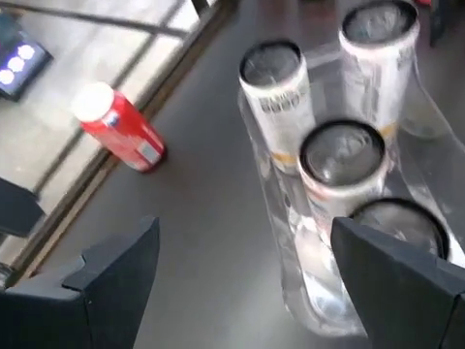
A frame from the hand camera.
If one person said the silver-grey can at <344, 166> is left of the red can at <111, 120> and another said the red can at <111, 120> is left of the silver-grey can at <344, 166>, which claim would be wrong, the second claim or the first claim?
The first claim.
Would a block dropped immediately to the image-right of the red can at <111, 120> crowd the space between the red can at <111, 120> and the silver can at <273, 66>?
Yes.
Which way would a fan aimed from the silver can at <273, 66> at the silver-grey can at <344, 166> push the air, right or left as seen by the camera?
Right.
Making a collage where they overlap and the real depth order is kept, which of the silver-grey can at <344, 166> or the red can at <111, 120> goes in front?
The silver-grey can.
